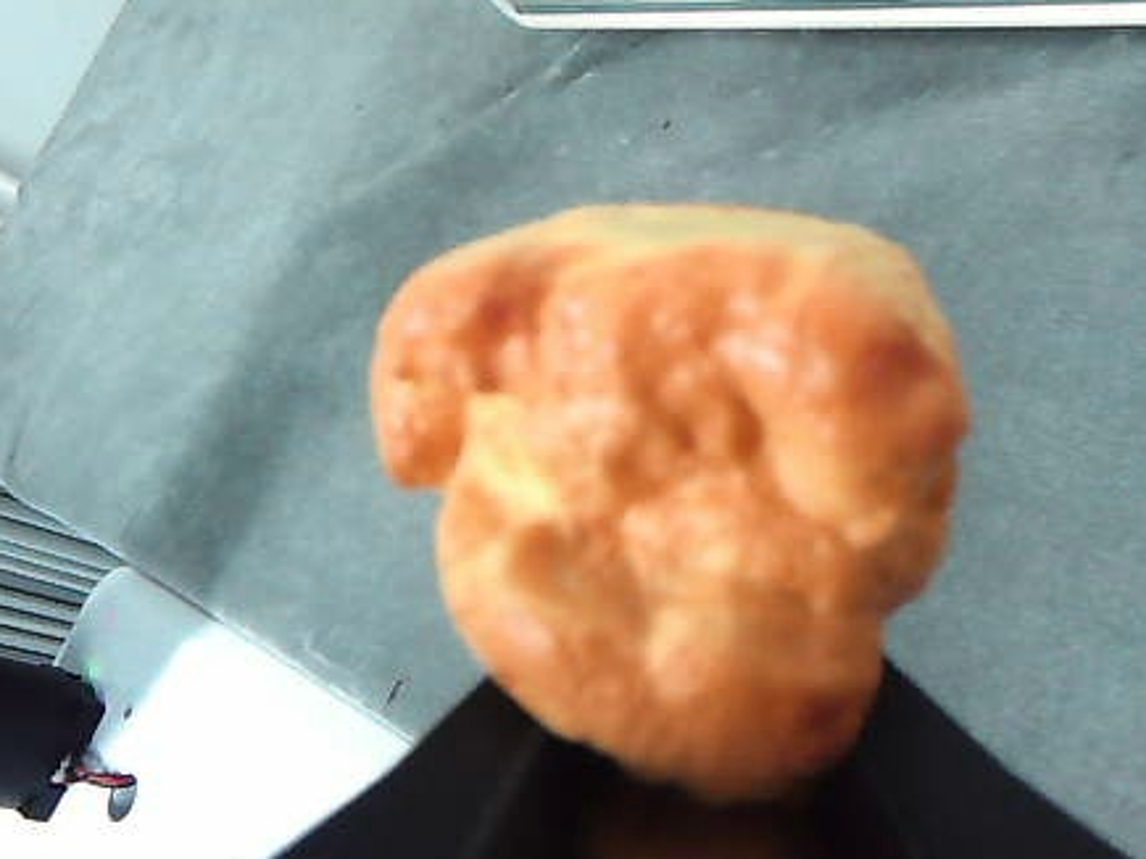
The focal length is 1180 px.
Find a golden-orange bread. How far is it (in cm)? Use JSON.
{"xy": [686, 417], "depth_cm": 8.2}
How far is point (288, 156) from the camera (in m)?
0.647
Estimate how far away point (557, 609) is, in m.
0.082
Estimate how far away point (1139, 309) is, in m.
0.342
